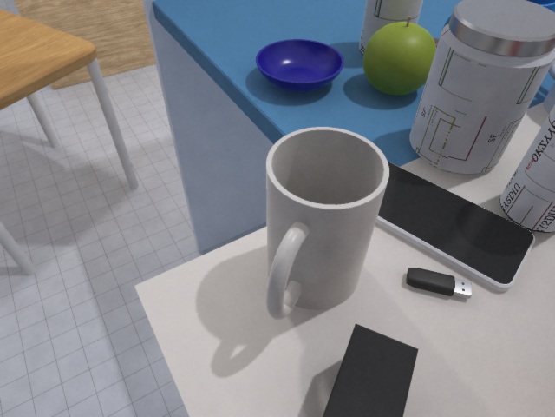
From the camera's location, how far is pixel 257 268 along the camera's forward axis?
0.307 metres

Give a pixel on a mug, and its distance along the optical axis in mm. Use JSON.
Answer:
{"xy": [325, 228], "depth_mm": 220}

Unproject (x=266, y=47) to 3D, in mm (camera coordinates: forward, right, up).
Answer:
(491, -13, 194)

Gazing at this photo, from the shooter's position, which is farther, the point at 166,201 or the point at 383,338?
the point at 166,201

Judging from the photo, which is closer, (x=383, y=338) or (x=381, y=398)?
(x=381, y=398)

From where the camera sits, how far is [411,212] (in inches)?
13.27

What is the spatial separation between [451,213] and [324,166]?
5.20 inches

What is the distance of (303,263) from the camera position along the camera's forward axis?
247 millimetres

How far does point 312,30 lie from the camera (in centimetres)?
58.3

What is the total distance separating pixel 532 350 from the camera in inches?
10.51

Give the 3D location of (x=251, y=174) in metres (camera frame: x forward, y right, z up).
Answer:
(1.037, -0.067, 0.087)

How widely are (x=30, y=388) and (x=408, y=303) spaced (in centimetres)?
92.1

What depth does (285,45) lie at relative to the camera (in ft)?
1.655

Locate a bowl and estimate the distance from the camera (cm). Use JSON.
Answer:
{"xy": [299, 64], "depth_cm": 50.7}

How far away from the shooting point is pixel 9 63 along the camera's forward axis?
908mm

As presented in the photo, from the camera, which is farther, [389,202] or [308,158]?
[389,202]

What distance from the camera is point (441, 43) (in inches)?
12.94

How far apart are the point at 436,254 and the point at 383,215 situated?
0.050 metres

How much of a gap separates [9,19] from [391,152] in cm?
113.2
